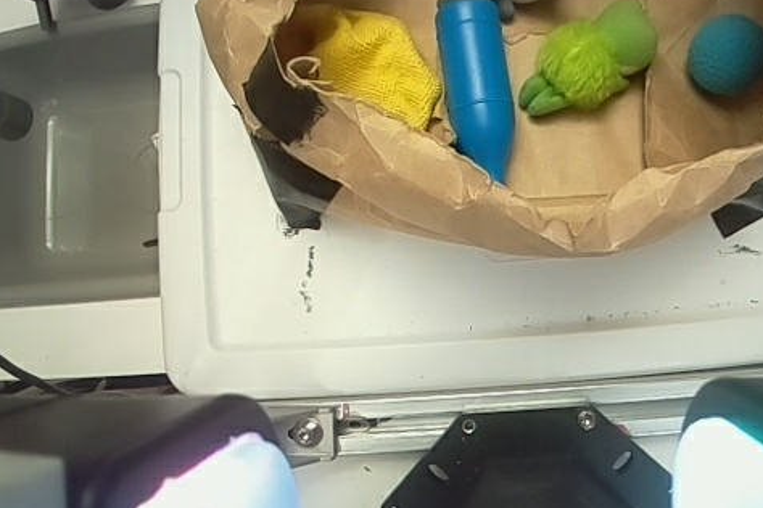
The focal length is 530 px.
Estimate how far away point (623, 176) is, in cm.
28.3
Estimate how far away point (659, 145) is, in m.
0.277
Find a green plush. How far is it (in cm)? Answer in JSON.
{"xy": [589, 60], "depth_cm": 25.8}
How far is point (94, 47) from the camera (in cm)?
33.9
